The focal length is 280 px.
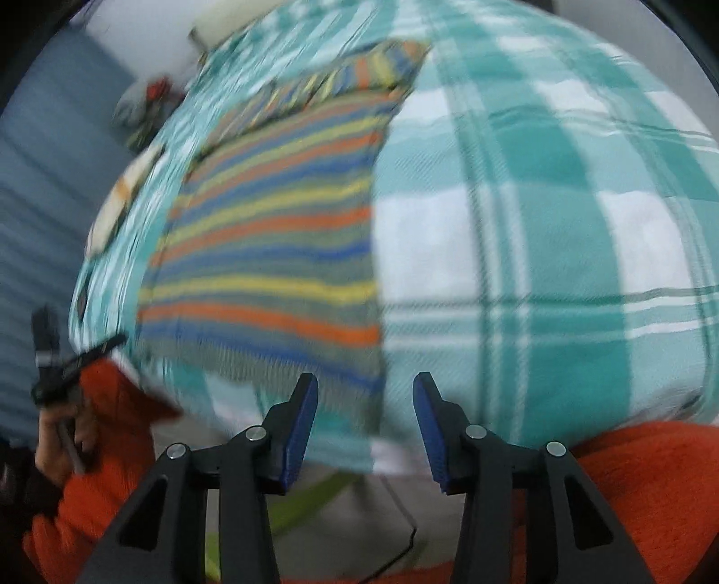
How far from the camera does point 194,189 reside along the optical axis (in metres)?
0.313

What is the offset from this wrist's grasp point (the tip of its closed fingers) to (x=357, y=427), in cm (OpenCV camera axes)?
(-0.4, 3.6, 2.7)

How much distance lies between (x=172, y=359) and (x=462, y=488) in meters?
0.285

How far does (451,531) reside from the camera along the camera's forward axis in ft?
1.716

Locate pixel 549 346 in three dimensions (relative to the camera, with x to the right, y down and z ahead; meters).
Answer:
(0.092, 0.019, 0.112)

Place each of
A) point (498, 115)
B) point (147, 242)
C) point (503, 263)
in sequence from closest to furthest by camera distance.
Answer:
point (503, 263) → point (498, 115) → point (147, 242)

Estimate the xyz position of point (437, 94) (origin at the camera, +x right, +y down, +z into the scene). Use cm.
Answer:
(7.2, -20.9, 20.2)

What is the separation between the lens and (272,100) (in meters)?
0.332

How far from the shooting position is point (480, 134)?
159 millimetres

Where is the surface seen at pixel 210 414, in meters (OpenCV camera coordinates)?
(-0.143, 0.100, 0.217)

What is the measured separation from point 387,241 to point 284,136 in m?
0.206

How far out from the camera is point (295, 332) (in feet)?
0.566

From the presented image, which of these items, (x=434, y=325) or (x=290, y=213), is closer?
(x=434, y=325)

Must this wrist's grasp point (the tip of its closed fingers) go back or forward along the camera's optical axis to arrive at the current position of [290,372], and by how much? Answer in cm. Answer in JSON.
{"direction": "forward", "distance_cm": 4.3}

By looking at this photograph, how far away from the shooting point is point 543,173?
0.130 m

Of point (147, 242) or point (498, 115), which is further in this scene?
point (147, 242)

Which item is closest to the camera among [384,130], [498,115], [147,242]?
[498,115]

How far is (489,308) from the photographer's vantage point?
5.09 inches

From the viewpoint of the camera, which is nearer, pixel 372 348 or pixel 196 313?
pixel 372 348

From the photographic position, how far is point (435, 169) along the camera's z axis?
0.533 feet

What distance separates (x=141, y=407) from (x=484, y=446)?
508 mm

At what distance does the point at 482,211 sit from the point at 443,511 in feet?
2.385

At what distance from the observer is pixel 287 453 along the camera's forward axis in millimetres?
71

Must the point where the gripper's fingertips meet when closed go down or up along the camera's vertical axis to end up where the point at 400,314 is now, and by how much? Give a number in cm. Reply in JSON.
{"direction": "up", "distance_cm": 3.3}

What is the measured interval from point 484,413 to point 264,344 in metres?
0.145

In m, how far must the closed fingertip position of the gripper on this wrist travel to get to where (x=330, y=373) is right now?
0.037

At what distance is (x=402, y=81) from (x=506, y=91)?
12.0cm
